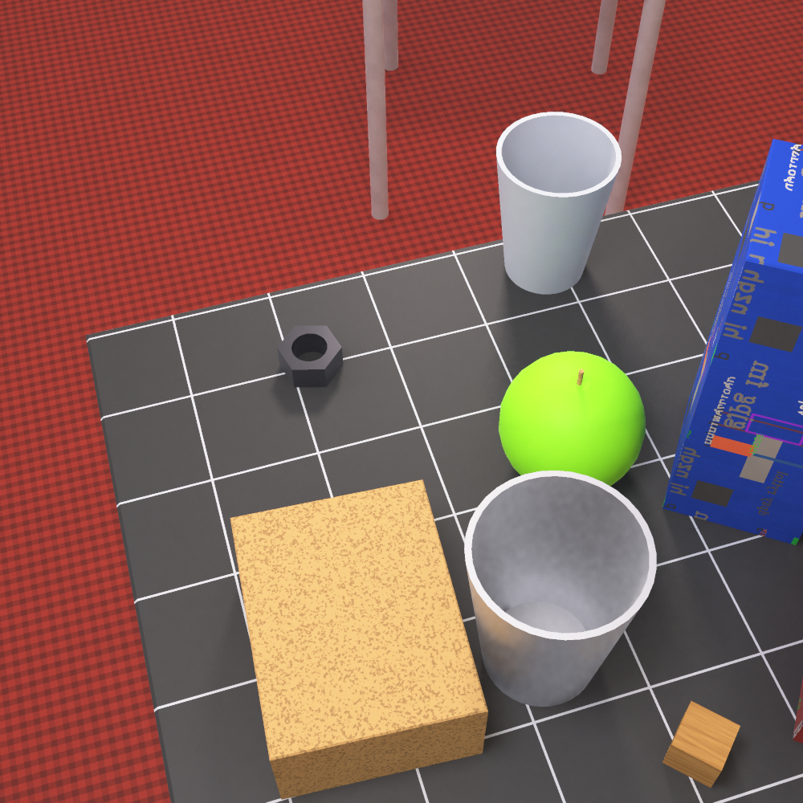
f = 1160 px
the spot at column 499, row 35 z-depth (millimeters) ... 2169
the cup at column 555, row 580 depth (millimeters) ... 564
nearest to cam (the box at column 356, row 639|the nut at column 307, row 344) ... box
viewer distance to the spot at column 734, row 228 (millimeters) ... 735
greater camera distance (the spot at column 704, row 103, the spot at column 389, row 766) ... spot at column 704, row 103
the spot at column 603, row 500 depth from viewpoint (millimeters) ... 507
